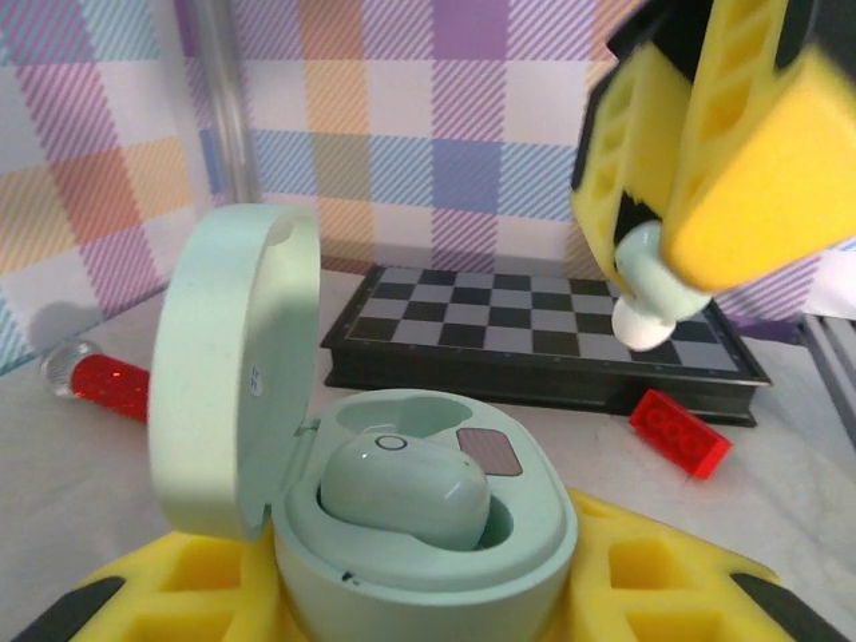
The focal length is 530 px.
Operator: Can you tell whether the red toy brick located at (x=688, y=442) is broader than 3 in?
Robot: no
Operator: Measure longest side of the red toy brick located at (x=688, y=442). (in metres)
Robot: 0.066 m
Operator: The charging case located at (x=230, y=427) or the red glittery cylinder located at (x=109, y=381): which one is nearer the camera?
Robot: the charging case
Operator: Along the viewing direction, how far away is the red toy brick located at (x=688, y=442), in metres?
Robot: 0.367 m
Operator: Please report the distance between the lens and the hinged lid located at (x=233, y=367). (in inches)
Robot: 1.9 in
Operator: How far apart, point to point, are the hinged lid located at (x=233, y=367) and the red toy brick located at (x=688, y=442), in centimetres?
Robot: 38.7 cm
